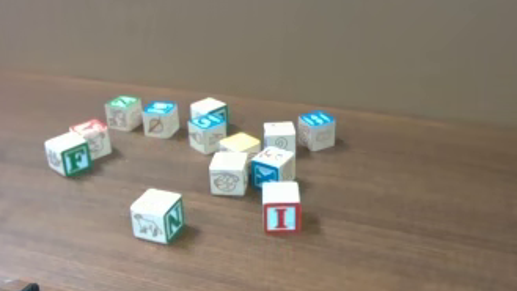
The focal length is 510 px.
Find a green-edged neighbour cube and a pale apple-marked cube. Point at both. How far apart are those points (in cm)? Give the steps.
Green-edged neighbour cube: at (66, 148), depth ≈ 48.8 cm
Pale apple-marked cube: at (230, 162), depth ≈ 46.1 cm
Offset across the image ≈ 16.1 cm
Depth offset = 48.8 - 46.1 = 2.7 cm
Straight-line distance = √(offset across the image² + depth offset²) = √(16.1² + 2.7²) = 16.3 cm
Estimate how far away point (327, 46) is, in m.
0.62
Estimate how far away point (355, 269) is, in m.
0.37
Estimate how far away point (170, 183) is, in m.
0.48
